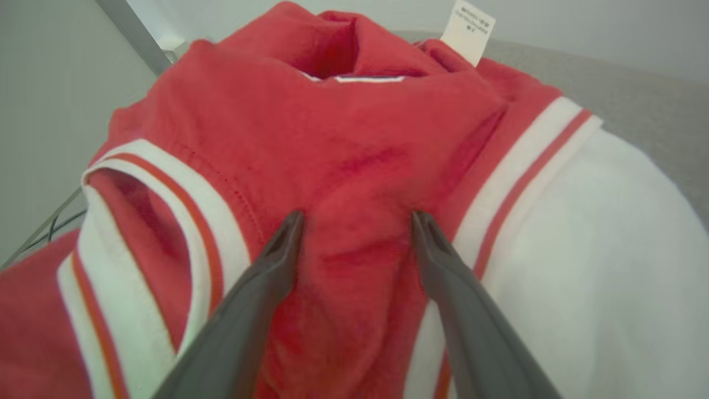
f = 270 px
Tell which is farther away: the spot at (x=524, y=19) or the spot at (x=377, y=15). Answer: Of the spot at (x=524, y=19) and the spot at (x=377, y=15), the one farther from the camera is the spot at (x=377, y=15).
For this image, determine the depth of the spot at (x=185, y=32). A rough figure will do. Answer: In camera coordinates, the spot at (x=185, y=32) has a depth of 539 millimeters.
Does the spot at (x=85, y=141) appear closer to the camera than the spot at (x=585, y=45) in this picture? Answer: no
Tell me how far it is between the spot at (x=632, y=20) and the spot at (x=65, y=74). A rough figure will do. Answer: The actual distance between the spot at (x=632, y=20) and the spot at (x=65, y=74) is close to 888 millimeters.
How long would a straight line from the spot at (x=85, y=141) to the spot at (x=377, y=15) be? A rough figure will do. Answer: distance from the spot at (x=85, y=141) to the spot at (x=377, y=15) is roughly 648 millimeters
